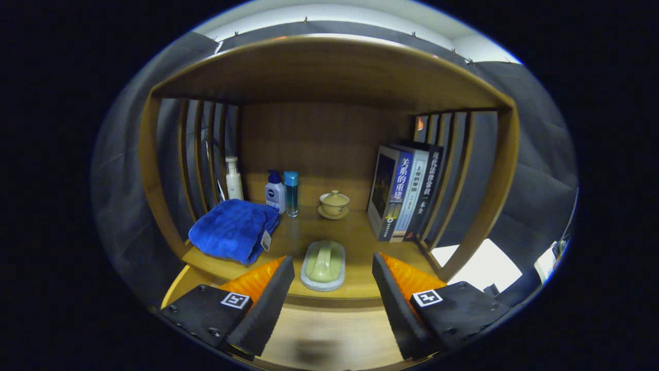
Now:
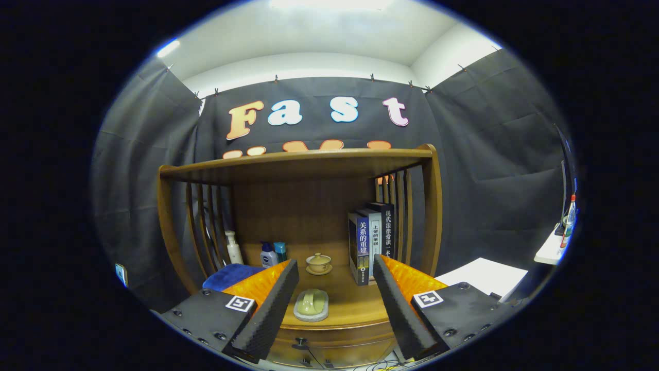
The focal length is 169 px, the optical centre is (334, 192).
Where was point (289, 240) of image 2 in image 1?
[303, 170]
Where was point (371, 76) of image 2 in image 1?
[413, 33]
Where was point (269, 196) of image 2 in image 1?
[286, 117]
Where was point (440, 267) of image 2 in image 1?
[443, 233]
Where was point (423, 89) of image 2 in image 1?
[466, 60]
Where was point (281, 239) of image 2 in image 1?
[294, 168]
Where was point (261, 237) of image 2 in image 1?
[270, 164]
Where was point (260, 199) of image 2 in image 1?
[274, 120]
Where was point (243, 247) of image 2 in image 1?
[245, 178]
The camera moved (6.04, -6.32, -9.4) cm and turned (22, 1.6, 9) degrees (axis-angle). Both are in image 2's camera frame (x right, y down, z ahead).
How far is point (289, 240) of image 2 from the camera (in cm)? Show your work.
Same point in image 1: (303, 170)
Lens distortion: too large to triangulate
Depth ≈ 60.3 cm
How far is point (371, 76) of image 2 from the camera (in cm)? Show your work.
Same point in image 1: (413, 33)
Lens distortion: too large to triangulate
Depth ≈ 116.4 cm
